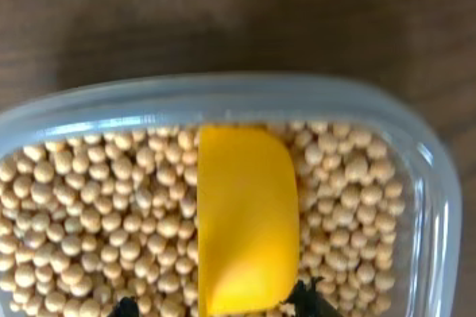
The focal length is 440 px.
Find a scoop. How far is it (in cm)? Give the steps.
Position in the image: (248, 188)
Edge pixels: (199, 273), (296, 273)
Size in the image = 296 - 199 = 97 px
Actual size: about 3.0 cm
Distance from the camera = focal length * actual size / size in the image = 440 * 3.0 / 97 = 13.6 cm
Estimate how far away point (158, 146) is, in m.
0.14
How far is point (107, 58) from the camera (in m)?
0.18
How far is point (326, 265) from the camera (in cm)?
15.9
